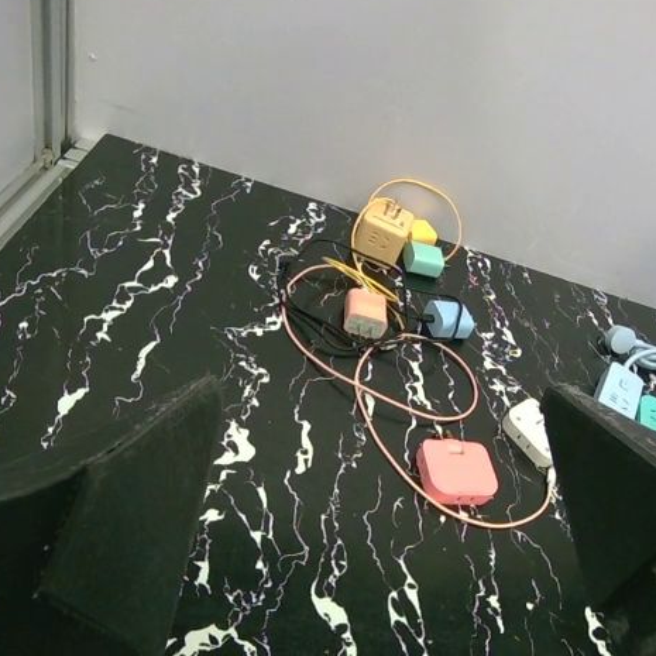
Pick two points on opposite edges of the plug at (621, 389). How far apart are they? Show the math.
Actual size: about 4.8 cm
Opposite edges: (602, 379), (639, 398)
Apparent size = sqrt((639 - 602)^2 + (398 - 379)^2) = 42 px
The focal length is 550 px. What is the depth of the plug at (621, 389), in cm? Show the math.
Distance from the camera = focal length * actual size / apparent size = 550 * 4.8 / 42 = 62.9 cm
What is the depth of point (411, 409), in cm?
51.0
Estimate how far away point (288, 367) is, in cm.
50.5
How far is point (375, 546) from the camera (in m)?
0.407
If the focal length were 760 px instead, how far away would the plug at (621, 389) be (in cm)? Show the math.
Distance from the camera = focal length * actual size / apparent size = 760 * 4.8 / 42 = 86.9 cm
